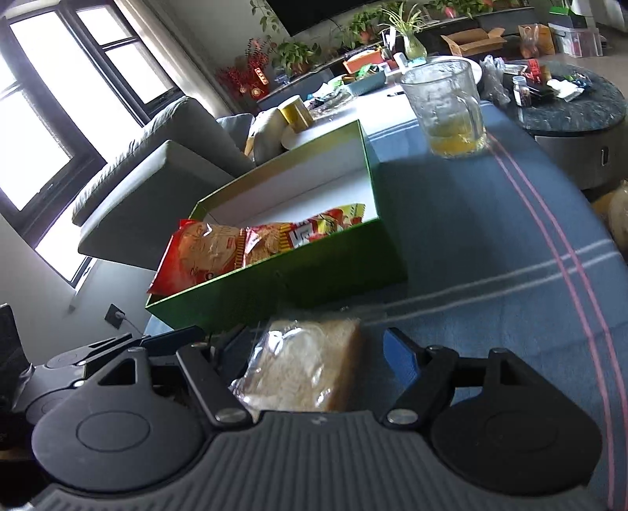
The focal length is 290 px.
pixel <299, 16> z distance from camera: 173 centimeters
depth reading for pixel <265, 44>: 187 centimeters
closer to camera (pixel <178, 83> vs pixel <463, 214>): pixel <463, 214>
